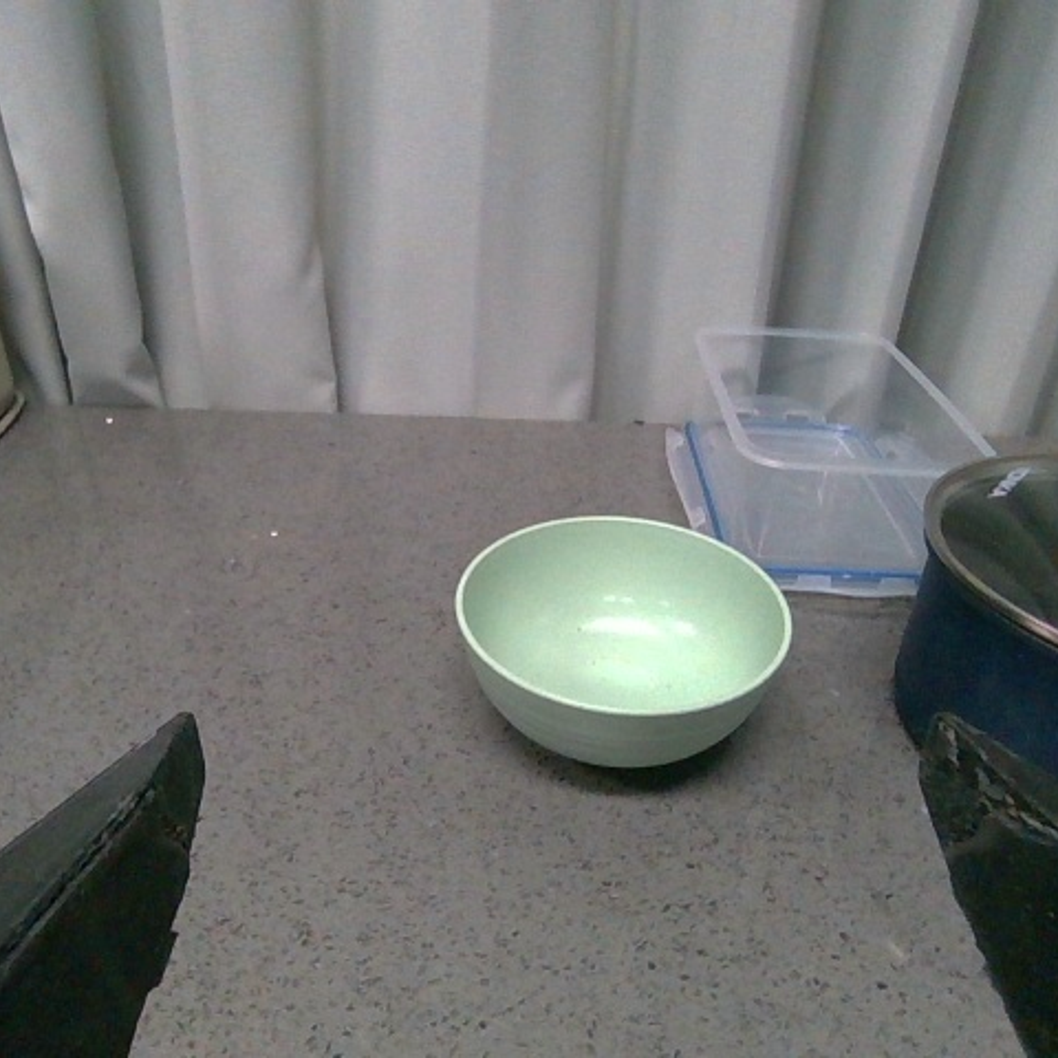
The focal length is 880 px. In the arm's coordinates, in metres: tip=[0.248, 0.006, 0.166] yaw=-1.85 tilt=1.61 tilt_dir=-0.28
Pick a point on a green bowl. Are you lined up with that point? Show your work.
Green bowl: at (624, 638)
Where the gripper would land if lowered straight down: below the picture
Gap right in the picture ≈ 0.058 m
Gap up in the picture ≈ 0.269 m
Picture right, in the arm's axes = (cos(yaw), sin(yaw)) = (cos(-1.85), sin(-1.85)) = (-0.276, -0.961)
Picture up, in the arm's axes = (-sin(yaw), cos(yaw)) = (0.961, -0.276)
Move = gap right × picture right + gap up × picture up = 0.058 × (-0.276, -0.961) + 0.269 × (0.961, -0.276) = (0.243, -0.130) m
Target = tip + move = (0.248, 0.006) + (0.243, -0.130) = (0.491, -0.124) m
Length of the move = √(0.243² + (-0.130)²) = 0.276 m
Lined up (within 0.02 m)? 0.276 ≥ 0.02, so no
